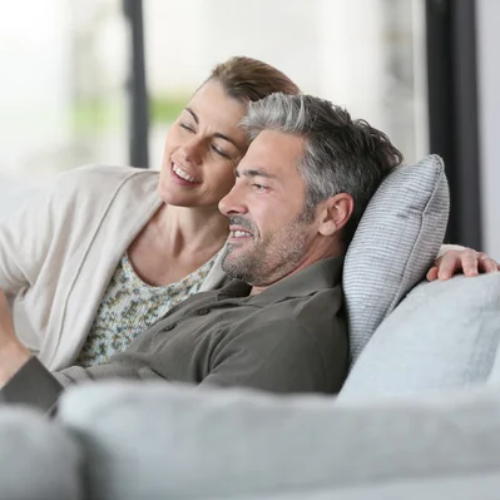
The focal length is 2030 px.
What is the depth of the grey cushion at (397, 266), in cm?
232.9
